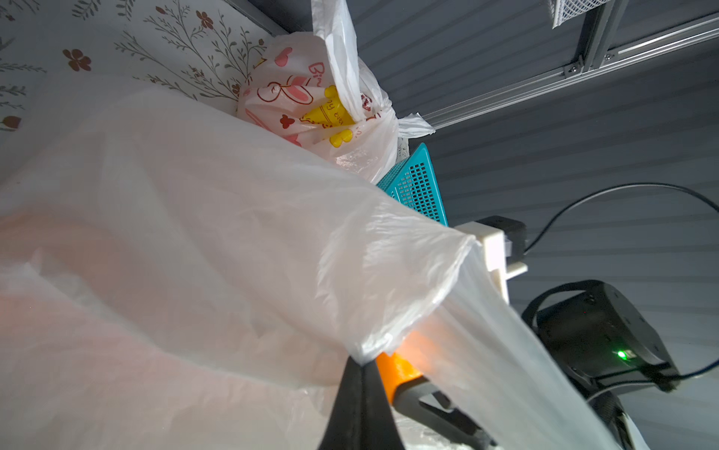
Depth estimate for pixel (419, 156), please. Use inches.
About 24.0 in
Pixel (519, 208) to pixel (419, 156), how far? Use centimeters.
About 30.4 cm
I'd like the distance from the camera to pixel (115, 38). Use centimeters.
About 23.3 cm
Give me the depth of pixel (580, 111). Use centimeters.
About 59.7 cm
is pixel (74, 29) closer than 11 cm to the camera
No
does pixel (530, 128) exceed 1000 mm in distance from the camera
No
